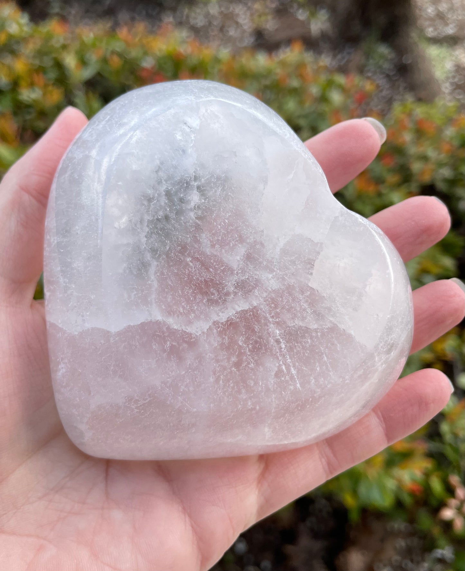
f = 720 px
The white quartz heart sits 17.6cm from the camera.
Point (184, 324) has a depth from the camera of 17.5cm.
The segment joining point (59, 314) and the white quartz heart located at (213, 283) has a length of 3.9cm.
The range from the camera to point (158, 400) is 17.7cm.
